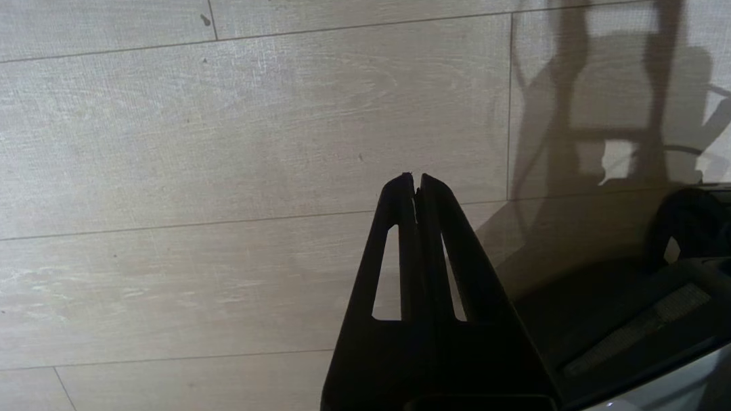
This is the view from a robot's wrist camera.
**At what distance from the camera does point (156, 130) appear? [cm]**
47.0

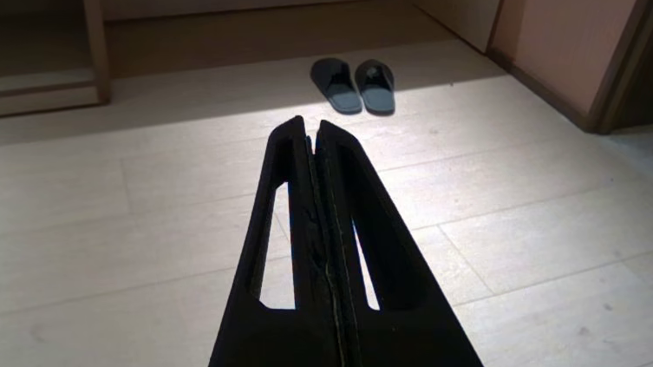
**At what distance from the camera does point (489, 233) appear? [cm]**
117.7

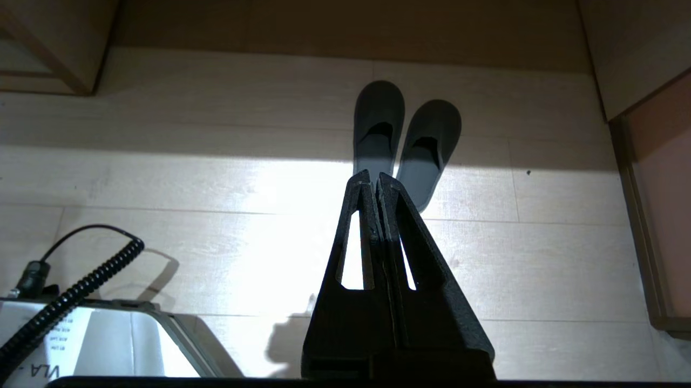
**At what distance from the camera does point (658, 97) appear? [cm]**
69.9

